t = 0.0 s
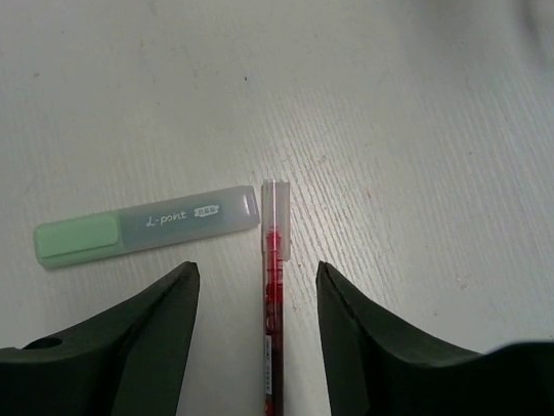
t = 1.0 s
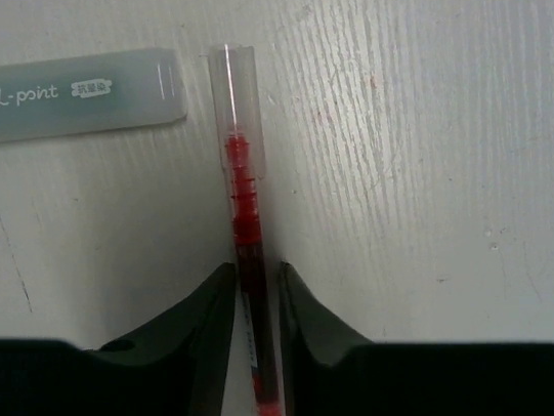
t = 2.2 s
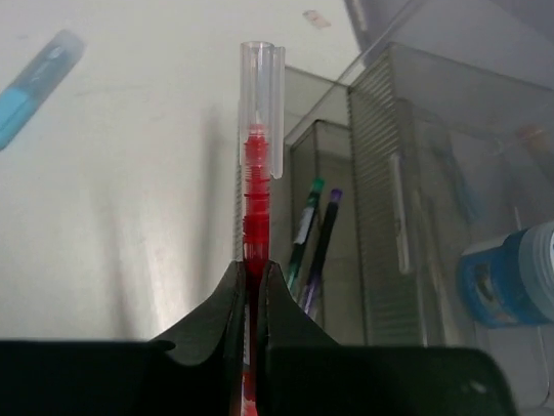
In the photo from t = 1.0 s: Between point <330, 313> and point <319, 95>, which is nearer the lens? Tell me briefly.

Closer: point <330, 313>

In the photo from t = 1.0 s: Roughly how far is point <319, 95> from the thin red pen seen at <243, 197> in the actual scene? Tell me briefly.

Looks like 4 centimeters.

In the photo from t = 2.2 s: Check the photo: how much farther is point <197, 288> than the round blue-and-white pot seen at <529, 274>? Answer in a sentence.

I'd say 8 centimeters.

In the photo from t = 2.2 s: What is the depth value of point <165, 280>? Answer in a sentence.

I'd estimate 31 centimeters.

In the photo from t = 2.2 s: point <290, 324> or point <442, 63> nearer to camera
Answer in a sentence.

Point <290, 324> is closer.

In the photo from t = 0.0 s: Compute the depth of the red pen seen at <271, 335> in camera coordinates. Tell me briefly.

Maybe 21 centimeters.

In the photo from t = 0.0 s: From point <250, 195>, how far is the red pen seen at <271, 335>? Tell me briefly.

roughly 8 centimeters

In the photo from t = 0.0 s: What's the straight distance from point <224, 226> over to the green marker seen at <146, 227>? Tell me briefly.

~4 centimeters

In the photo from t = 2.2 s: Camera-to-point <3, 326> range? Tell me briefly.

About 26 centimeters from the camera.

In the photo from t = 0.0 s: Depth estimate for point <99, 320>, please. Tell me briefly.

Looks like 9 centimeters.

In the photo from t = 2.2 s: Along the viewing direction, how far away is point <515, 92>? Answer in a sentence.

The depth is 32 centimeters.

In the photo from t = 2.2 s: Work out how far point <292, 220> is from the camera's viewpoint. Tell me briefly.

38 centimeters from the camera.

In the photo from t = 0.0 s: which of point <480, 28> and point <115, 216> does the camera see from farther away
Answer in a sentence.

Point <480, 28> is more distant.

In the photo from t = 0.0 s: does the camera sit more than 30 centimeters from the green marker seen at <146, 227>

no

